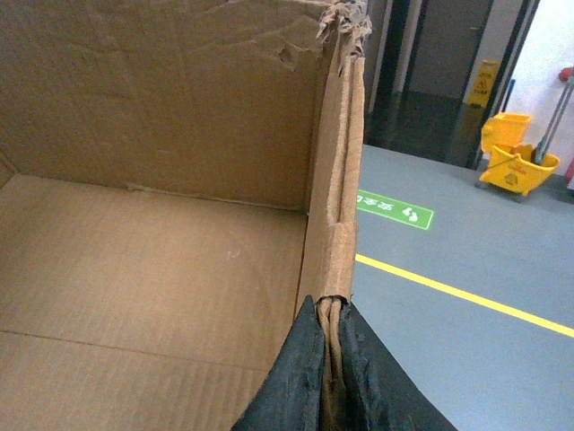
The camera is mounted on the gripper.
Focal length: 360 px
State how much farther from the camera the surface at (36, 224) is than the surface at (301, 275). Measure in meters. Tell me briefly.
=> Roughly 0.053 m.
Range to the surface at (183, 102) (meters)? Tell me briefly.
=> It's roughly 0.256 m from the lens.
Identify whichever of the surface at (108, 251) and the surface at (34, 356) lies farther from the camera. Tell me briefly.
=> The more distant is the surface at (108, 251).
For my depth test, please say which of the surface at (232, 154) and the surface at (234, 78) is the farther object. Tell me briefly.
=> The farther one is the surface at (232, 154).
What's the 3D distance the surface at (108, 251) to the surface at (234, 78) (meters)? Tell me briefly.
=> 0.184 m
